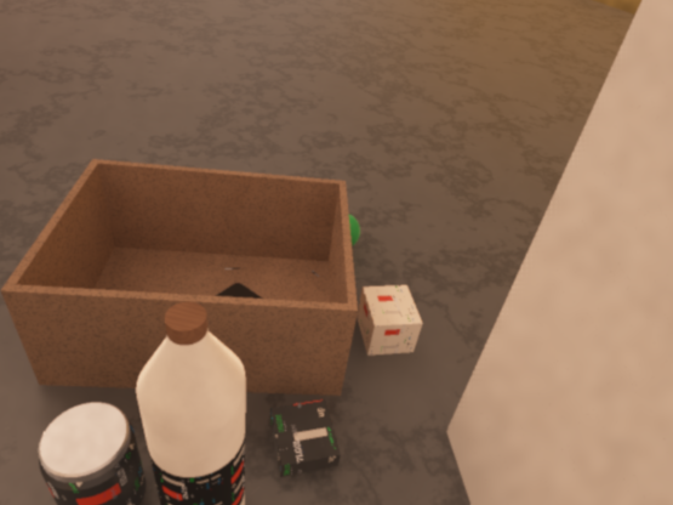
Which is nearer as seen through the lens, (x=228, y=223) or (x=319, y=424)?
(x=319, y=424)

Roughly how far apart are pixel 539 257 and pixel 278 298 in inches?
18.72

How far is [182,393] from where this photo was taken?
15.28 inches

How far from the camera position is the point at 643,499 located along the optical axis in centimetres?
34.4

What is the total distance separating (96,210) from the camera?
79.7cm

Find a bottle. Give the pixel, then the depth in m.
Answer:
(195, 429), 0.397 m

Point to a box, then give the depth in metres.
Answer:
(388, 319), 0.741 metres

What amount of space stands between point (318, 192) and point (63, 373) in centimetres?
44.9

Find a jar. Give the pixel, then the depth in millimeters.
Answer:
(92, 466), 473 millimeters

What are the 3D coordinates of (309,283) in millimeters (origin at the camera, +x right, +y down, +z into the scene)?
(-46, 54, 878)

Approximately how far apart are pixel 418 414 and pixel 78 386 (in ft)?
1.511

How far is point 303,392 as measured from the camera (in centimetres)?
70.2

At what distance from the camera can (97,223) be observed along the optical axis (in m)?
0.806

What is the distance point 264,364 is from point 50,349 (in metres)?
0.263

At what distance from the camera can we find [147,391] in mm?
399

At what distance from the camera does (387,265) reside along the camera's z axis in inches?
37.28

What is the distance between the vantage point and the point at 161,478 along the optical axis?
18.06 inches

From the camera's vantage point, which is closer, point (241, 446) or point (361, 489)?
point (241, 446)

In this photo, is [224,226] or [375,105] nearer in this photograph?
[224,226]

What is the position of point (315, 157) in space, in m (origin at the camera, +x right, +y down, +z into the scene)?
(-0.050, -0.235, 1.241)
